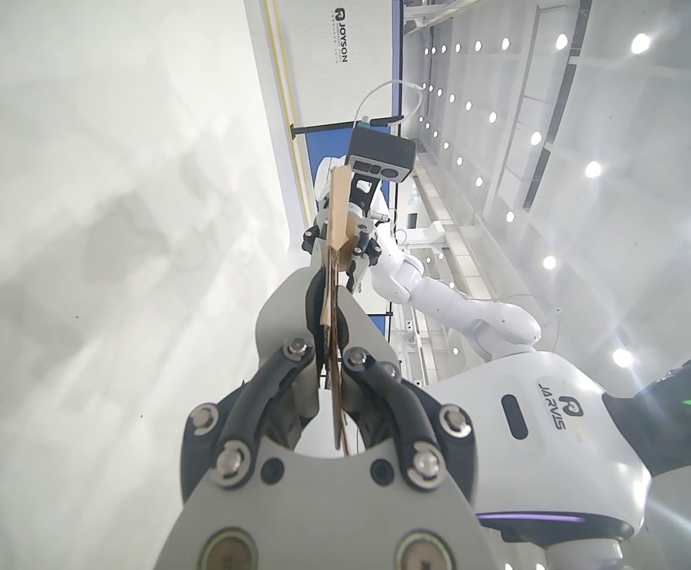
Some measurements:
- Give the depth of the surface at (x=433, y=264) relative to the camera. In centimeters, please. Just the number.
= 638.2
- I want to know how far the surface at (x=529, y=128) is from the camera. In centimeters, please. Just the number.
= 424.2
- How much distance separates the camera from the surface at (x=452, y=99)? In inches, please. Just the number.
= 233.3
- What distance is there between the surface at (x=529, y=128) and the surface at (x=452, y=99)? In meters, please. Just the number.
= 2.491
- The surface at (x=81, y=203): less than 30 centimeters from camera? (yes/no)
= yes
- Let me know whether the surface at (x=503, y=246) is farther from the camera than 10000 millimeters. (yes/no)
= no
